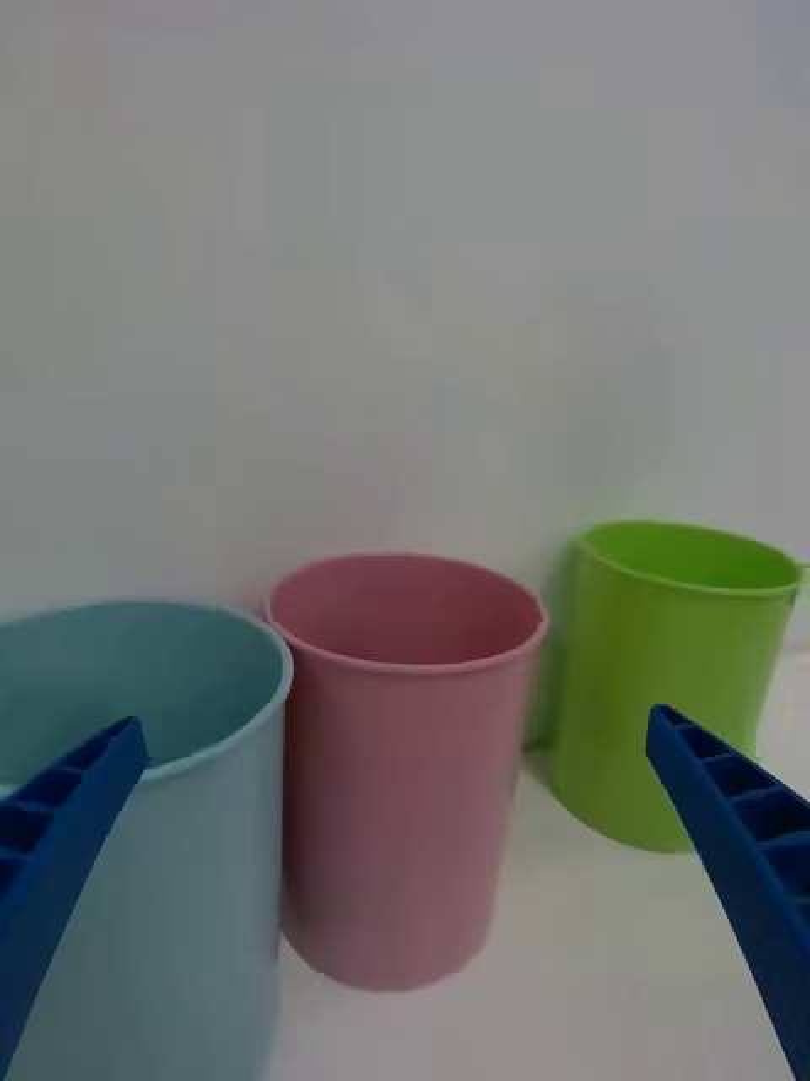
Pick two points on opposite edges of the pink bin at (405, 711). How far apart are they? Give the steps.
Real size ≈ 26.6 cm
Opposite edges: (406, 554), (406, 988)
Apparent size = 988 - 554 = 434 px
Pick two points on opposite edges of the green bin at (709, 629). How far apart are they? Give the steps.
Real size ≈ 26.5 cm
Opposite edges: (619, 840), (698, 527)
Apparent size = √((698 - 619)² + (840 - 527)²) = 323 px
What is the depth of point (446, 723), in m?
0.330
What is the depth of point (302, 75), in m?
0.354
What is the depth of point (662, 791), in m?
0.493
